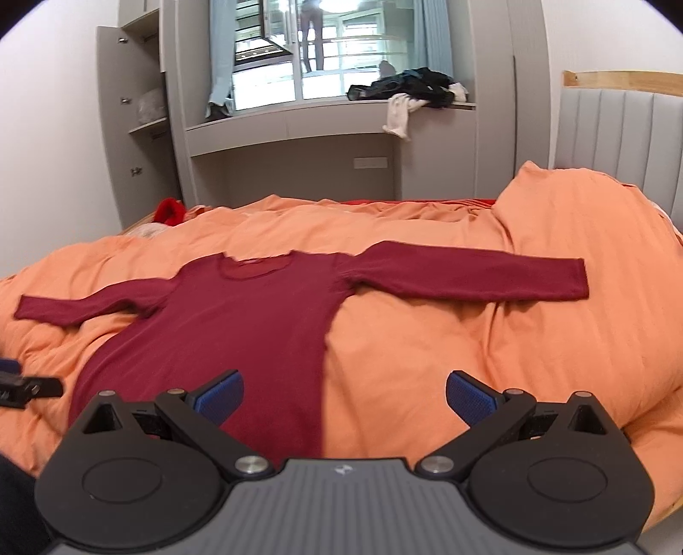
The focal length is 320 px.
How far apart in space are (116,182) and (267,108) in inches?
54.07

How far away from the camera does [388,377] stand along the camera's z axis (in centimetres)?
30.5

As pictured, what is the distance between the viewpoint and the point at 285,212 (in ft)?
2.951

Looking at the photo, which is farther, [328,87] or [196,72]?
[328,87]

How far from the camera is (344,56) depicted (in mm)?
2524

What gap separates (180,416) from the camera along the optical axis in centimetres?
7.3

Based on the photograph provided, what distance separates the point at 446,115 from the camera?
5.369 feet

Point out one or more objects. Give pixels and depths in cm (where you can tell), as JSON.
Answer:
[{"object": "window", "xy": [324, 46]}, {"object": "grey padded headboard", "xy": [618, 141]}, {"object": "pale garment", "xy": [399, 113], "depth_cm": 160.1}]

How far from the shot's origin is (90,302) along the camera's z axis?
0.530m

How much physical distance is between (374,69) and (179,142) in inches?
84.79

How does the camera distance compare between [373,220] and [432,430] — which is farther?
[373,220]

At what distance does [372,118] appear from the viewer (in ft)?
5.531

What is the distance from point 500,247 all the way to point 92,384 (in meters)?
0.683

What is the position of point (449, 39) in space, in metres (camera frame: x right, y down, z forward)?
(0.755, -1.937, 1.670)

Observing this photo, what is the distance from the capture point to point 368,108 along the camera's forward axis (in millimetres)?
1652

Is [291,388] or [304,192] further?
[304,192]

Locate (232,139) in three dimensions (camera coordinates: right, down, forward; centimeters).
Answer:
(-75.3, -103.5, 177.2)

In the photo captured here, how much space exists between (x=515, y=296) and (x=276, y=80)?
109.87 inches
